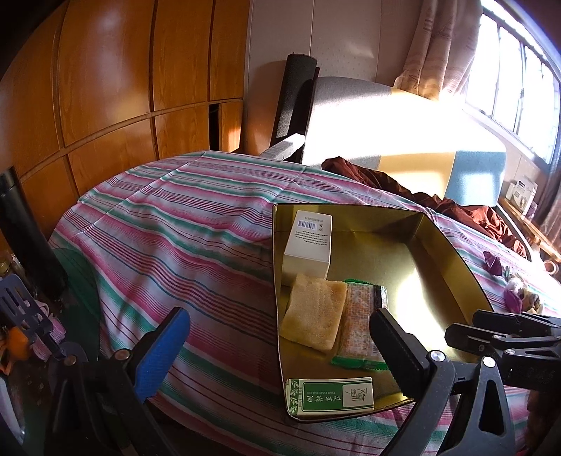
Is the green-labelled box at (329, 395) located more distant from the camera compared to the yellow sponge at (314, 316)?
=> no
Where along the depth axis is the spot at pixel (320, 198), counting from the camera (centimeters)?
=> 43.7 cm or so.
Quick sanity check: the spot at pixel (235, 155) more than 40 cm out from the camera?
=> yes
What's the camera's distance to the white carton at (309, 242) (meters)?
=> Looks like 0.245 m.
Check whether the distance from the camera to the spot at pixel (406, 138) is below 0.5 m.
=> no
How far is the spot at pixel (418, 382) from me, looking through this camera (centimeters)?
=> That's 5.5 cm.
